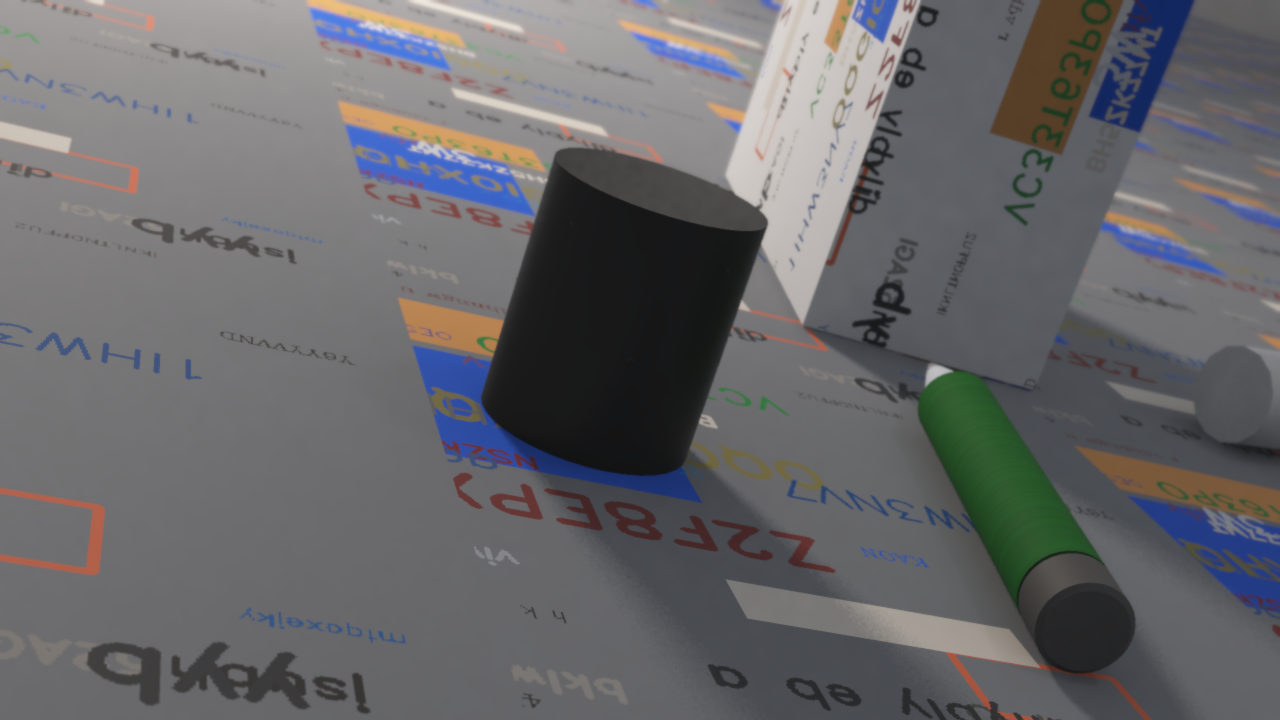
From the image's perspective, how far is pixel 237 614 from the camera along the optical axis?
0.708 feet

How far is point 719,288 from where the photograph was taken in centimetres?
29.1

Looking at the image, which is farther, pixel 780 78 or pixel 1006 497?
pixel 780 78

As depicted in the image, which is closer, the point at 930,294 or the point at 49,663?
the point at 49,663

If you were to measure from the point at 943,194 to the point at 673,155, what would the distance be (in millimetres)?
170

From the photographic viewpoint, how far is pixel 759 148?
52.1 centimetres

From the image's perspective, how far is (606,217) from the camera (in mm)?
284

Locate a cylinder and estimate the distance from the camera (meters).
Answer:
(621,312), 0.287 meters

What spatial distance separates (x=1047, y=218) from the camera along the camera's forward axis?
416 millimetres

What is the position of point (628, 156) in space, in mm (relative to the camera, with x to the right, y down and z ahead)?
(-2, -37, 316)

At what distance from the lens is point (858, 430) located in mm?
361

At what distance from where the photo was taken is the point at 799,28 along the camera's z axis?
511 mm

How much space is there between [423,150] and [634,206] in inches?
7.79

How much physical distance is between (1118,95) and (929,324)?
0.228 ft

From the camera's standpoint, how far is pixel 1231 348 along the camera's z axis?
1.443ft

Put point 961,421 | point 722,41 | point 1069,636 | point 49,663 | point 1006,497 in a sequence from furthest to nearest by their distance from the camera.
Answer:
point 722,41 > point 961,421 > point 1006,497 > point 1069,636 > point 49,663

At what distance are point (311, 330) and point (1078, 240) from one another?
19.6cm

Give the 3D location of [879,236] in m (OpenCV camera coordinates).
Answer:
(0.057, -0.029, 0.414)
